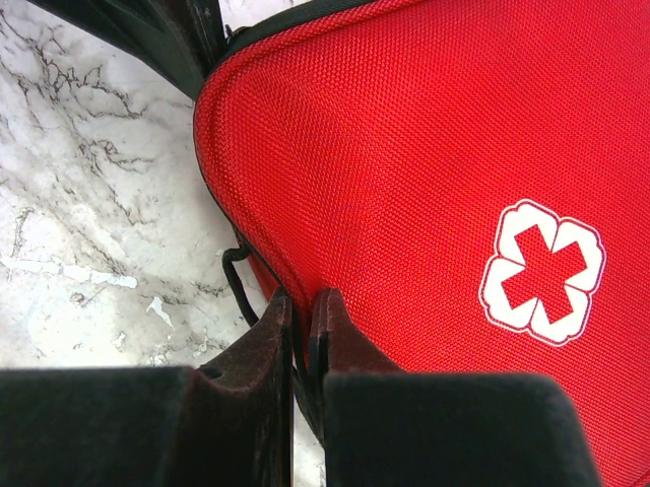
Compare the depth of the spot at pixel (380, 99) and the spot at pixel (39, 39); which is closer to the camera?
Answer: spot at pixel (380, 99)
Is the spot at pixel (505, 135) out past 26 cm from the camera? Yes or no?
Answer: no
camera-to-spot at pixel (488, 171) minus camera-to-spot at pixel (173, 16)? I need it in cm. Leave out the unit.
Answer: 4.5
how far the spot at pixel (505, 135) from the spot at pixel (194, 273)
I need it in cm. Leave out the unit.
Answer: 16.7
Depth of the spot at pixel (346, 90) from the viewer? I need it in cm. Leave out the unit.
Answer: 13.7
depth from camera for the spot at pixel (194, 273)
I need it in cm. Leave out the unit.
Answer: 21.9
Please compute the straight-line distance between the spot at pixel (488, 171) and the spot at pixel (173, 16). I need it in cm. Leave out the unit.
Answer: 12.2
